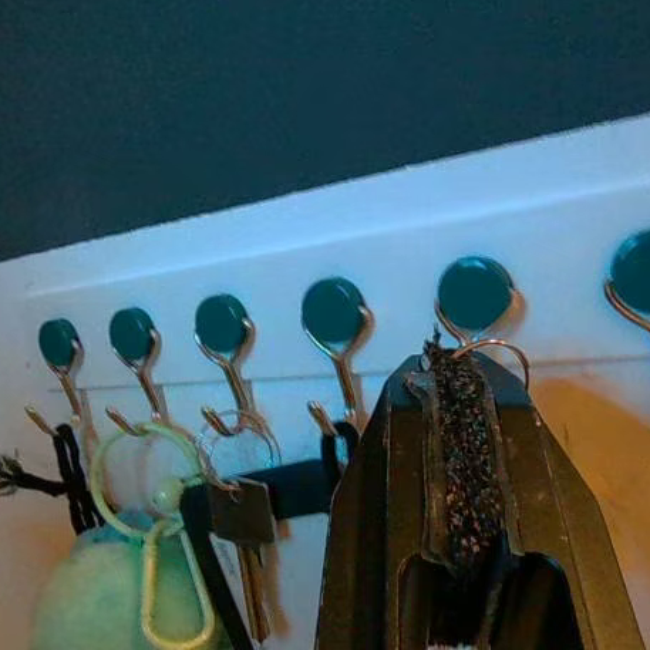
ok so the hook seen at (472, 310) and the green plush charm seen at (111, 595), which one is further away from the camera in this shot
green plush charm
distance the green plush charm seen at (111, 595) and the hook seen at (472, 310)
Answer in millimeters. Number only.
150
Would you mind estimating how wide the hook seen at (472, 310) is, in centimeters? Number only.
2.1
